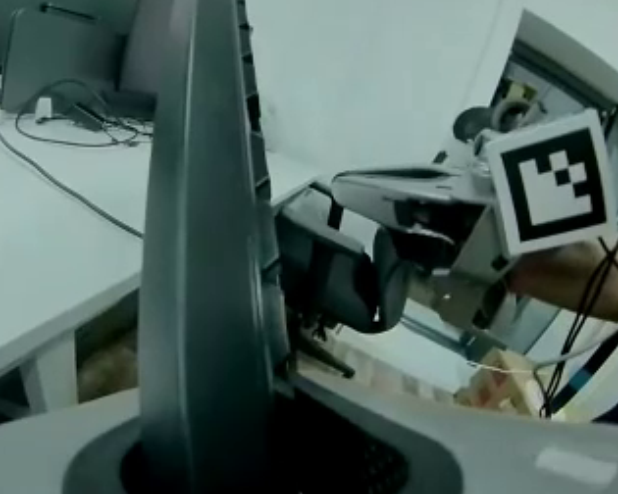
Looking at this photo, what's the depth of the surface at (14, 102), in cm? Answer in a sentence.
The surface at (14, 102) has a depth from the camera of 42.2 cm.

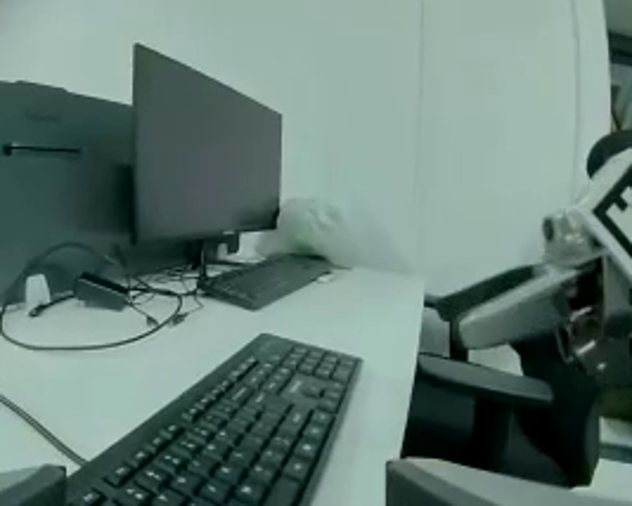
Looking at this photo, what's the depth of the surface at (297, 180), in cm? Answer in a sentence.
The surface at (297, 180) has a depth from the camera of 133.7 cm.

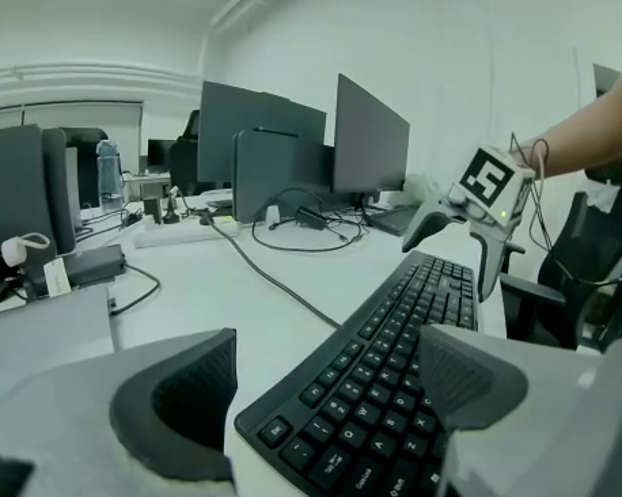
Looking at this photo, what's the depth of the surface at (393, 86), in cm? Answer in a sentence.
The surface at (393, 86) has a depth from the camera of 105.4 cm.

